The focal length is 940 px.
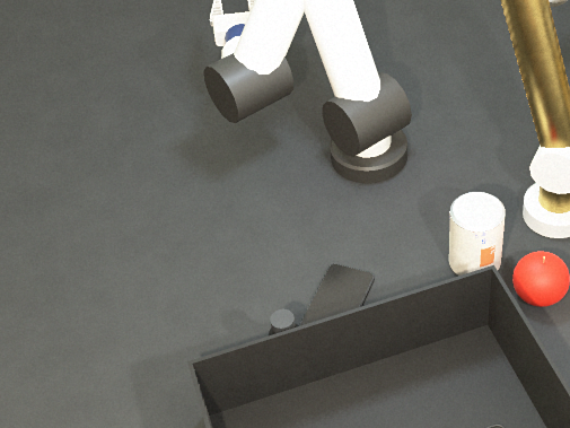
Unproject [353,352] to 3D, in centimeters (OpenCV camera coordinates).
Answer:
(8.9, 17.9, 120.9)

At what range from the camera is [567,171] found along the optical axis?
4.131 feet

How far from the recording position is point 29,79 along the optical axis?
1759mm

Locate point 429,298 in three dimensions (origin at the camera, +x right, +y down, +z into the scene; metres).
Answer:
(0.182, 0.107, 1.178)

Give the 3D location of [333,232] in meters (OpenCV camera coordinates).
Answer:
(0.073, 0.027, 1.411)

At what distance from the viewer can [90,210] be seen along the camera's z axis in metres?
1.501

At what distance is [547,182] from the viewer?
1.290 meters

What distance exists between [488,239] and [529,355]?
0.188m

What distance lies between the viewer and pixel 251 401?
1.215 m

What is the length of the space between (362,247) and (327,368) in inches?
9.14

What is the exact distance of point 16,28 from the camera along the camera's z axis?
1.880 metres

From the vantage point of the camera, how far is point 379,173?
57.29 inches

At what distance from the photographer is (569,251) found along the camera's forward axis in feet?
4.375

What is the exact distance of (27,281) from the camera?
141.1 centimetres
